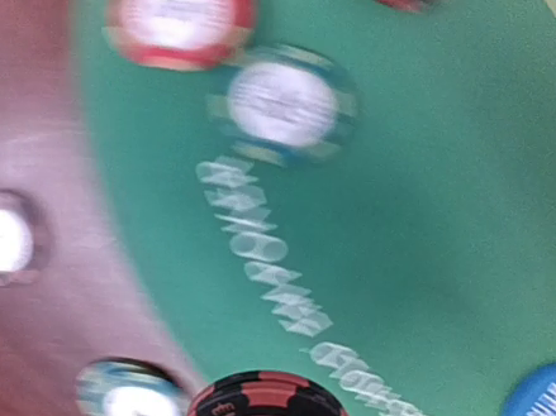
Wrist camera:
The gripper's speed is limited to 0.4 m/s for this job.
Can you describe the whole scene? A green surface with a curved edge and blurred white lettering fills most of the view, with a shiny reddish-brown surface to its left. Poker chips in red, green, blue and black with red are scattered around, some cut off by the edges of the photo. The picture is smeared by motion blur.
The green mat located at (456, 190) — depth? 154 millimetres
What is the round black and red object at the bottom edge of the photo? It is a poker chip.
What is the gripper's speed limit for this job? 0.4 m/s
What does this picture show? It shows a blurry close view of several poker chips on and around a green surface with white lettering.
